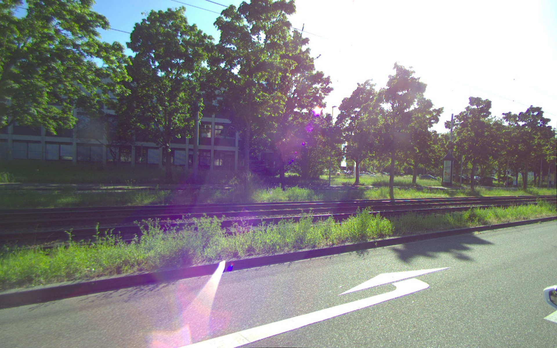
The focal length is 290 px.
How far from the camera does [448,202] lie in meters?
17.3

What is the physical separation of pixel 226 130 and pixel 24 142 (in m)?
27.4

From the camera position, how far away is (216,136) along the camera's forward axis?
42.9m

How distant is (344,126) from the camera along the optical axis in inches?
1401

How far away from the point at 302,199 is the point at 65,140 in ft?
126

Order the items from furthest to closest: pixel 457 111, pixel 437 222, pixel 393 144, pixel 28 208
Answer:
1. pixel 457 111
2. pixel 393 144
3. pixel 28 208
4. pixel 437 222

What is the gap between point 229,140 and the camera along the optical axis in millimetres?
43435

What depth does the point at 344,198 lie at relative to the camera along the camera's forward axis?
52.9 ft

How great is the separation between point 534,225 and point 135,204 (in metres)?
13.8

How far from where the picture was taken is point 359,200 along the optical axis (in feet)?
51.6

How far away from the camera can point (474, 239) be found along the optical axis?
6.88m

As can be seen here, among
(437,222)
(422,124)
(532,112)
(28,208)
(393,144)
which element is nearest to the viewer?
(437,222)

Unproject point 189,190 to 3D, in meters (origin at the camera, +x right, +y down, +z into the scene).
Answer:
(-4.70, 0.70, 14.72)

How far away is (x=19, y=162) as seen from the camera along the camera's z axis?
28.9 m

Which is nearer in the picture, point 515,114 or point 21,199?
point 21,199

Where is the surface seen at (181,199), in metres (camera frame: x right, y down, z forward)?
(-4.31, 0.96, 12.38)

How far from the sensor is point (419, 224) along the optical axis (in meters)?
7.94

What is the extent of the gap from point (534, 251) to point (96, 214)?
1180 cm

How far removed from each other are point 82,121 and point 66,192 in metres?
26.7

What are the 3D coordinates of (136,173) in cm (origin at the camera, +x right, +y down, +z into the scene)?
(-1428, -23, 2836)

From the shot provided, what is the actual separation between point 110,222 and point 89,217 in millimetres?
769

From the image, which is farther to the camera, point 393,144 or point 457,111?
point 457,111

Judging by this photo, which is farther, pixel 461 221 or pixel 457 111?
pixel 457 111
